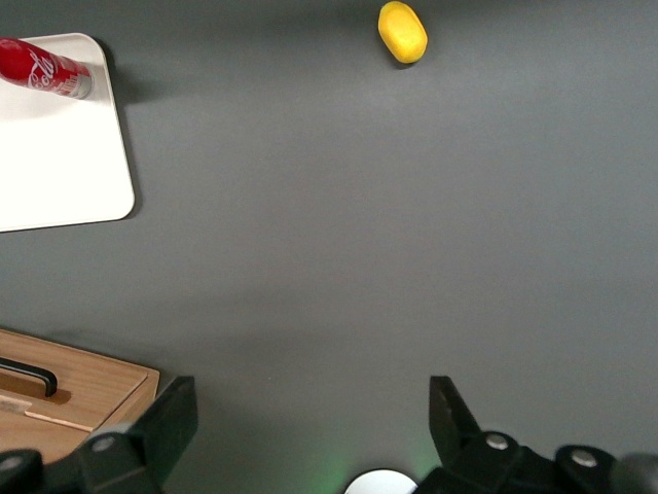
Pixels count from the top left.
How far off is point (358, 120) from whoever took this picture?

Close to 59.2 cm.

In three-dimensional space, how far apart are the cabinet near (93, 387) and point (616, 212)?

roughly 84.9 cm

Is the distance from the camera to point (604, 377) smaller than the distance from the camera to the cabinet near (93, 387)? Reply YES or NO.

NO.

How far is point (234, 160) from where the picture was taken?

Point (234, 160) sits about 60.5 cm away.

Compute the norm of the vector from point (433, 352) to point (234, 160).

Close to 45.2 cm.

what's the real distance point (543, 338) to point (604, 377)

Just about 13.7 cm.

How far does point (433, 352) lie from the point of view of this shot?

Depth: 67.1 cm.

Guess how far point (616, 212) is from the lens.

Point (616, 212) sits about 62.1 cm away.

